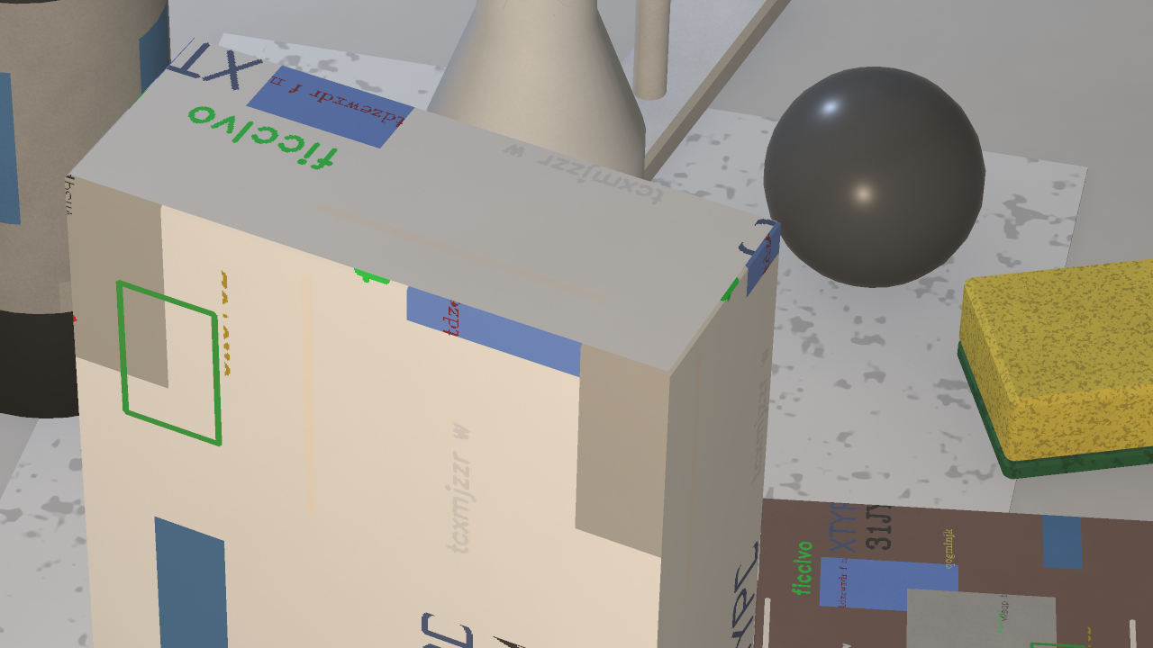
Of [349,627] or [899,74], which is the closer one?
[349,627]

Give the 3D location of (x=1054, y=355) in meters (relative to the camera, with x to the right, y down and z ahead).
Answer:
(0.138, 0.009, 1.338)

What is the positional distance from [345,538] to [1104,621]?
23.4 centimetres

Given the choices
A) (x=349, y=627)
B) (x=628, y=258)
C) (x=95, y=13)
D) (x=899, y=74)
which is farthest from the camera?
(x=899, y=74)

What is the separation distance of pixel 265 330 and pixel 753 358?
11.6cm

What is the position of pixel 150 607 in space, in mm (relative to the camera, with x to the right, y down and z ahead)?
(-108, 72, 1180)

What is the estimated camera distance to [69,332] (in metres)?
1.33

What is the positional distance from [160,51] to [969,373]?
10.23 inches

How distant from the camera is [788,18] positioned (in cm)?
151.4

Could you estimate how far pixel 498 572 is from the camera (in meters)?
1.11

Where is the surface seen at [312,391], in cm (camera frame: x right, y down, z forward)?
(-6.3, 1.6, 110.5)

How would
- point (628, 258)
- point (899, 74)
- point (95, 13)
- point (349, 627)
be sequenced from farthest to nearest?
point (899, 74), point (95, 13), point (349, 627), point (628, 258)

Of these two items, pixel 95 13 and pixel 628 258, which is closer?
pixel 628 258

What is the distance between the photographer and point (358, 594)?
1141mm

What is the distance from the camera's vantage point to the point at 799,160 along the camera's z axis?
1.37 meters

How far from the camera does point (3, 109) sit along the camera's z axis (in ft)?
4.20

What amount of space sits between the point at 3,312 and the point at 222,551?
7.85 inches

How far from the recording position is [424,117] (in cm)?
111.9

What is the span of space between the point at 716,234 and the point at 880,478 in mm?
268

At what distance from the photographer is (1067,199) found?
1443 mm

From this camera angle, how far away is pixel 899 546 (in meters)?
1.27

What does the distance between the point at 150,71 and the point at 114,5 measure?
0.03 m
